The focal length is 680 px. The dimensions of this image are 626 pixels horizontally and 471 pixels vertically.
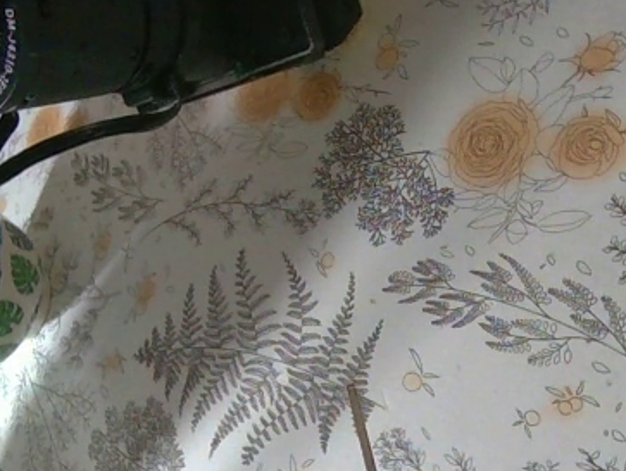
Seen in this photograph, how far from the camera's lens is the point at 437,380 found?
0.260 meters

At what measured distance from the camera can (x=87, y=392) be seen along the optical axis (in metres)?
0.390

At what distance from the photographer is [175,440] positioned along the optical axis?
338 millimetres

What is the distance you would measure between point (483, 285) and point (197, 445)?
162 mm

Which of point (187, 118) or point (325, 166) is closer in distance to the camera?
point (325, 166)

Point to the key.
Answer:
(364,452)

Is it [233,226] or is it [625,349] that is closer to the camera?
[625,349]

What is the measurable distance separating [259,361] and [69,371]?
0.479 ft

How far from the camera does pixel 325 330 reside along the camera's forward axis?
301 mm

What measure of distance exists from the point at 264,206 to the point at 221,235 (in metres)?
0.031

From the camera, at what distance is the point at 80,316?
414mm

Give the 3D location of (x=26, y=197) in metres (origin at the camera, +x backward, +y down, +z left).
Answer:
(-0.490, -0.026, 0.197)

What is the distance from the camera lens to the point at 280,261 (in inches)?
12.97

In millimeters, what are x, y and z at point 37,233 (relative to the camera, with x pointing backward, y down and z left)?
(-468, -1, 182)

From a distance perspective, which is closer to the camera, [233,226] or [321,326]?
[321,326]

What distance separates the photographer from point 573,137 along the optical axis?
254 millimetres

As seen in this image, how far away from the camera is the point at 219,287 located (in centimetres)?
35.0

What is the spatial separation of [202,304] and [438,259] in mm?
135
